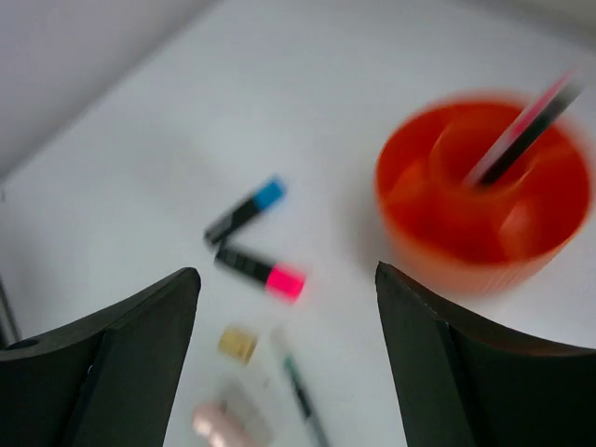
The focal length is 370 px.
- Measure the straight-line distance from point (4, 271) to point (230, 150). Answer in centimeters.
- 35.4 cm or so.
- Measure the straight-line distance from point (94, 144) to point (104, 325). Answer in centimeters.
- 56.2 cm or so.
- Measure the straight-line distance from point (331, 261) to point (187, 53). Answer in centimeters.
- 43.7 cm or so.
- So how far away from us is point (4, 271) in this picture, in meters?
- It's about 0.497 m away.
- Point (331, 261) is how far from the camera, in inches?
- About 14.6 in from the camera.
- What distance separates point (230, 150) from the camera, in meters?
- Around 0.472 m.
